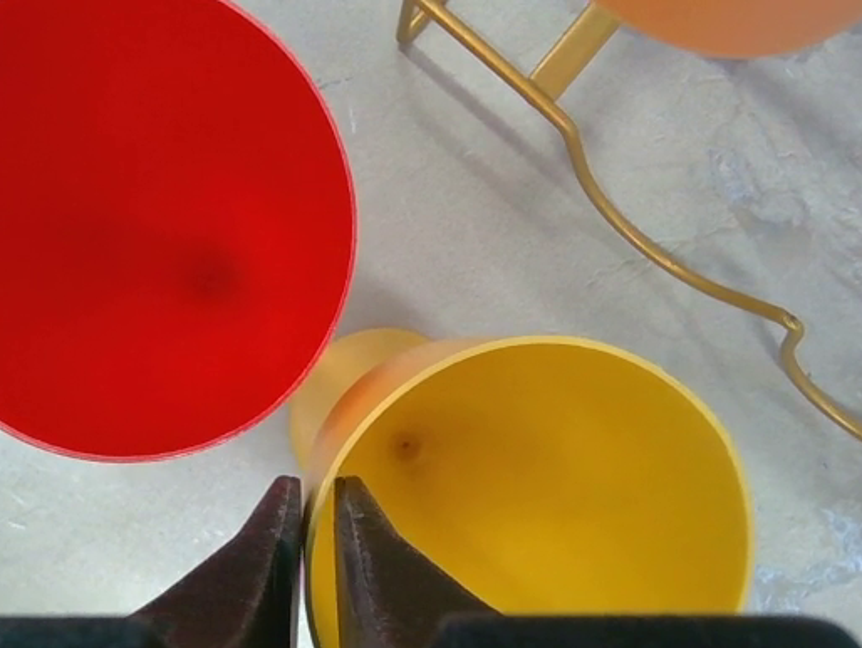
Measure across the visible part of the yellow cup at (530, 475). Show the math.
Real size: about 7.4 cm
Endpoints: (310, 521), (724, 435)
Size in pixels = sqrt((724 - 310)^2 + (521 - 435)^2) = 423 px
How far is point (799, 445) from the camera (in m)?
0.294
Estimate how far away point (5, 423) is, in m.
0.125
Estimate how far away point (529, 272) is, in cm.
28.6
